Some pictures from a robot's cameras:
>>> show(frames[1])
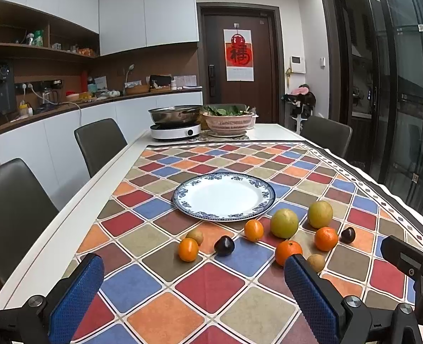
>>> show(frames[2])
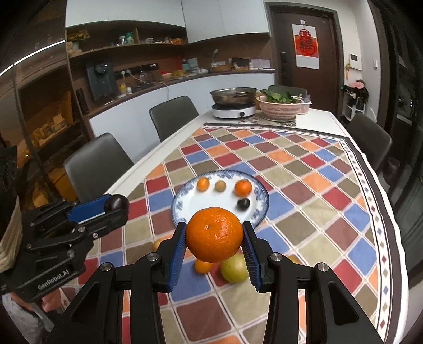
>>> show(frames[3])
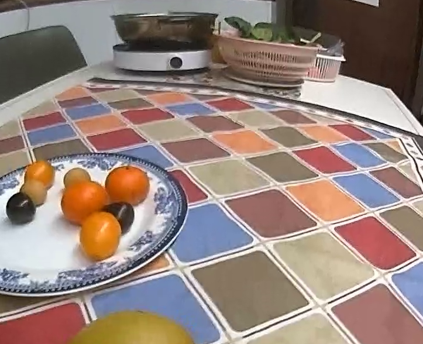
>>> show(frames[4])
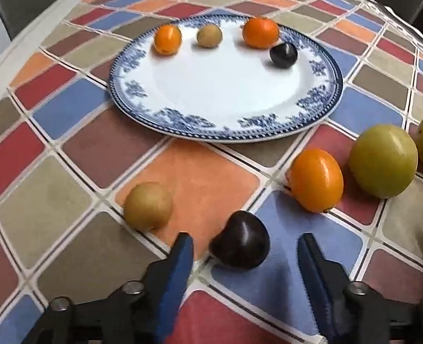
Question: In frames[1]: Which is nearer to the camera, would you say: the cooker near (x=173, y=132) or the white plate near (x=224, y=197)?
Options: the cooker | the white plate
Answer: the white plate

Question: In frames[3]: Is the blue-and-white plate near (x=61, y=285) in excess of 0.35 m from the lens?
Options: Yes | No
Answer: No

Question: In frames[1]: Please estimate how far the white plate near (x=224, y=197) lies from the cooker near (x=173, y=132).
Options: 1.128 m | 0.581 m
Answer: 0.581 m

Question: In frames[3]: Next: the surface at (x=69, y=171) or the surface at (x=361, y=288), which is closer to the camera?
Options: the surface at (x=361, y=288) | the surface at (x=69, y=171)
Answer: the surface at (x=361, y=288)

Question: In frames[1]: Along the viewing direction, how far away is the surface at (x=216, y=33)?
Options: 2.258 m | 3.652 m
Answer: 2.258 m

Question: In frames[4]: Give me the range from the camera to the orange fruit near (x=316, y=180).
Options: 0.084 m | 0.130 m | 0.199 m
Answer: 0.130 m

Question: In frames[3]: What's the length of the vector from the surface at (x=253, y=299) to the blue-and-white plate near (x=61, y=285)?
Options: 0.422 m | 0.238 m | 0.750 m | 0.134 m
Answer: 0.134 m

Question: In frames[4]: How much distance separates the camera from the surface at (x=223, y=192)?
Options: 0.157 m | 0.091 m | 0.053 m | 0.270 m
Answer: 0.157 m

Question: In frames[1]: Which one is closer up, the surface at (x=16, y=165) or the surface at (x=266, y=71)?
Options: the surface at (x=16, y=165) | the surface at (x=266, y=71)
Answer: the surface at (x=16, y=165)

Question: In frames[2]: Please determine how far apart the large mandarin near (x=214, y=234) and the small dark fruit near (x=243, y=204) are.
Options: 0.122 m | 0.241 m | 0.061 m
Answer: 0.241 m

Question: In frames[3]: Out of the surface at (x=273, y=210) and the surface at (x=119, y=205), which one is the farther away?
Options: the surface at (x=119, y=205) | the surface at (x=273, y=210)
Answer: the surface at (x=273, y=210)

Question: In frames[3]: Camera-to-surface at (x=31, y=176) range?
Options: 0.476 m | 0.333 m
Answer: 0.333 m

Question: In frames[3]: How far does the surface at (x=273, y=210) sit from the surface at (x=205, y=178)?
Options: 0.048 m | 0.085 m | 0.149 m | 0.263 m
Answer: 0.085 m

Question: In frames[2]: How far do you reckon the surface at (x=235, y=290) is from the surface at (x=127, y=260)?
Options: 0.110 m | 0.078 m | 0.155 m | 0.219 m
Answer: 0.219 m

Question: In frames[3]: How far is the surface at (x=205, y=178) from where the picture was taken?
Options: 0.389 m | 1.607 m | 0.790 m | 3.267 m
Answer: 0.389 m

